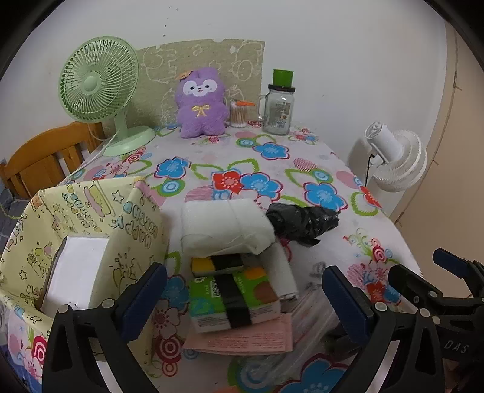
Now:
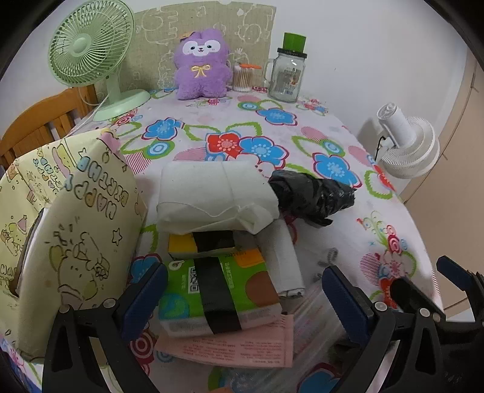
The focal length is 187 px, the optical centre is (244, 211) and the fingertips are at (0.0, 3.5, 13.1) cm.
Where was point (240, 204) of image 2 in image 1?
[246, 233]
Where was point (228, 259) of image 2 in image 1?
[240, 274]
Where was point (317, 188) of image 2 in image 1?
[304, 216]
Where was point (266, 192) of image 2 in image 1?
[264, 223]
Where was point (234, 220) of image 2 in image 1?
[242, 245]
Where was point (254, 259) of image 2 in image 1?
[259, 273]
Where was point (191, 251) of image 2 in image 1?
[210, 270]
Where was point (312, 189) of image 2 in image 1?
[300, 217]
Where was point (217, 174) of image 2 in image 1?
[226, 211]
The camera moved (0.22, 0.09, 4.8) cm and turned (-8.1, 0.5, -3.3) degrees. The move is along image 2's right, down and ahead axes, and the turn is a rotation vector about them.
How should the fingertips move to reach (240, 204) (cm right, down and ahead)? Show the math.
In image 1: (246, 233)
Lens distortion: small
Without the rotation = (246, 233) rotated by (8.1, -0.5, 3.3) degrees = (244, 207)
Disparity in x = 244 - 240 = 4 px, too small to triangulate
Depth by eye ≈ 12.5 cm
Right of the camera = (x - centre x) × depth / focal length = (240 - 244) × 12.5 / 187 = -0.3 cm
Down from the camera = (y - centre y) × depth / focal length = (204 - 211) × 12.5 / 187 = -0.5 cm
From the fingertips = (right, down, depth) - fingertips = (-0.3, -0.5, 12.5) - (0.0, 3.5, 13.1) = (-0.3, -4.0, -0.6) cm
Between the fingers? no
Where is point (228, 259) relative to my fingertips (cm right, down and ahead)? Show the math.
In image 1: (240, 274)
Lens distortion: too large to triangulate
Depth by eye ≈ 12.7 cm
Right of the camera = (x - centre x) × depth / focal length = (228 - 244) × 12.7 / 187 = -1.1 cm
Down from the camera = (y - centre y) × depth / focal length = (259 - 211) × 12.7 / 187 = 3.3 cm
From the fingertips = (right, down, depth) - fingertips = (-1.1, 3.3, 12.7) - (0.0, 3.5, 13.1) = (-1.1, -0.2, -0.4) cm
Between the fingers? yes
